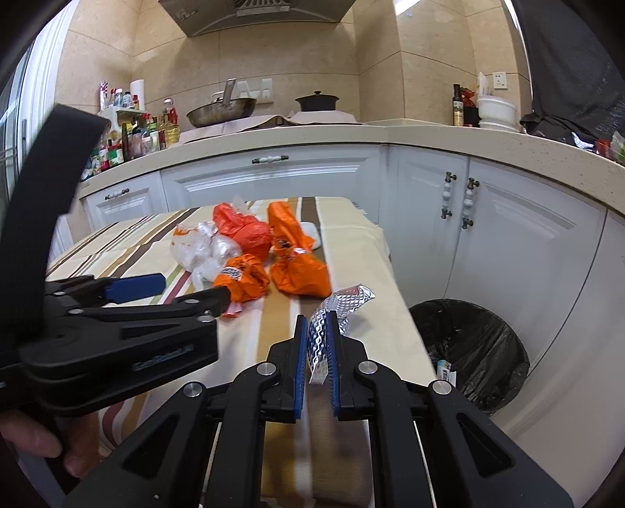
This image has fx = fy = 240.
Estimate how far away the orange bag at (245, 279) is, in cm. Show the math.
True span: about 4.1 cm
Opposite edges: (226, 263), (263, 295)
Apparent span = sqrt((263 - 226)^2 + (295 - 263)^2) = 49 px
Distance = focal length * true span / apparent span = 240 * 4.1 / 49 = 20.1 cm
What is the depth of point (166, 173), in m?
0.651
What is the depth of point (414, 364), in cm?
13.7
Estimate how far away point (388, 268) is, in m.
0.245
